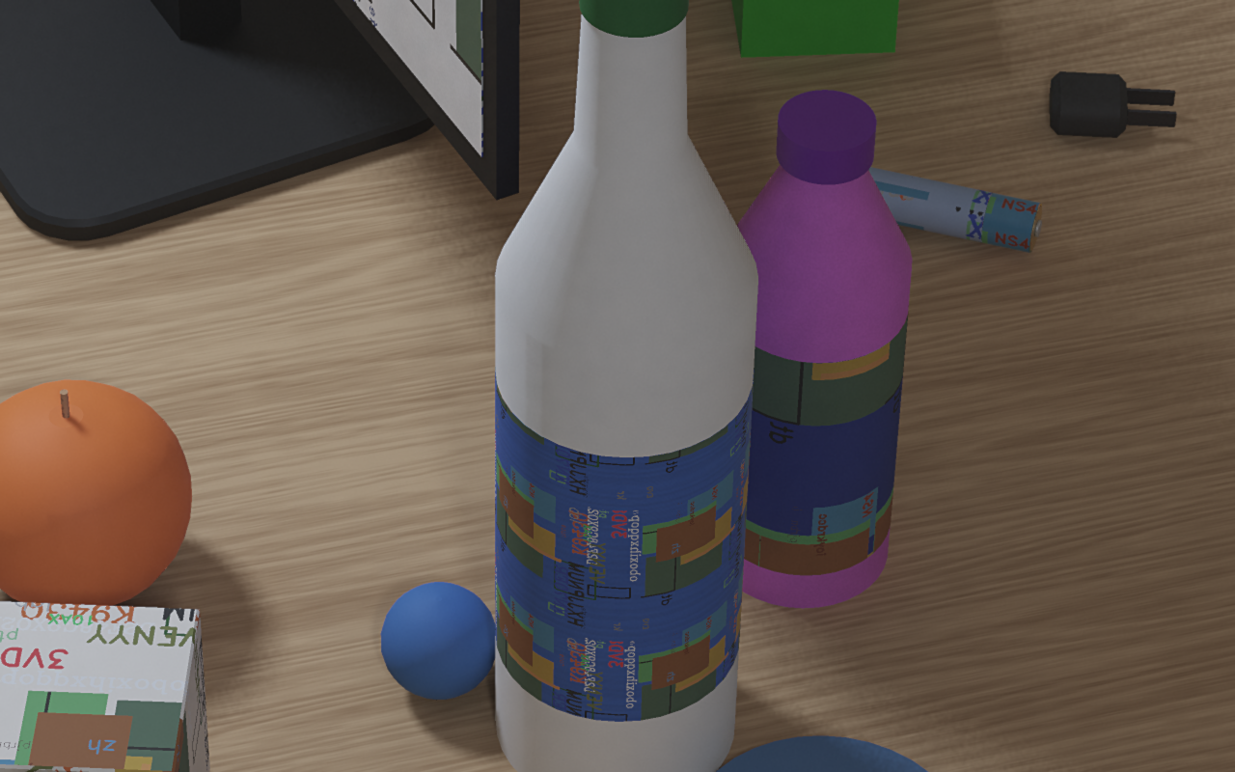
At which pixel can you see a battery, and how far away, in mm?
(960, 210), 1540 mm

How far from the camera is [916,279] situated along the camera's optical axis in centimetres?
153.5

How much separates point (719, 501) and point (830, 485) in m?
0.11

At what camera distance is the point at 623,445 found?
4.071 ft

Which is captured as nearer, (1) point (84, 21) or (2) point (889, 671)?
(2) point (889, 671)

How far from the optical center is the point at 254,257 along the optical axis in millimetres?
1538

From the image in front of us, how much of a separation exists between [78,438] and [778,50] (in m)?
0.38

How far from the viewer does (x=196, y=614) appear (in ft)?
4.28

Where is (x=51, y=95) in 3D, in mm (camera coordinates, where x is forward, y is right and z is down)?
(1588, -208, -107)

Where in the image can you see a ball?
[439,641]

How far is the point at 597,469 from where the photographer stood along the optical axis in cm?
124.8

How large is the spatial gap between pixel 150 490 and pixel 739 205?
0.29 m

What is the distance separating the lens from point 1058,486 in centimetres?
145.7

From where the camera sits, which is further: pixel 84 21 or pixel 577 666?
pixel 84 21

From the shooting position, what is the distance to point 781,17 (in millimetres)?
1618

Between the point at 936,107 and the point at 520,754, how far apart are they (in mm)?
371

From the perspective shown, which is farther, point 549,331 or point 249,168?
point 249,168

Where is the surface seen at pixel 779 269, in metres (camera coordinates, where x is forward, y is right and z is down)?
(1.327, 0.050, -0.036)

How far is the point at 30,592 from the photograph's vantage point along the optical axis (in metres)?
1.37
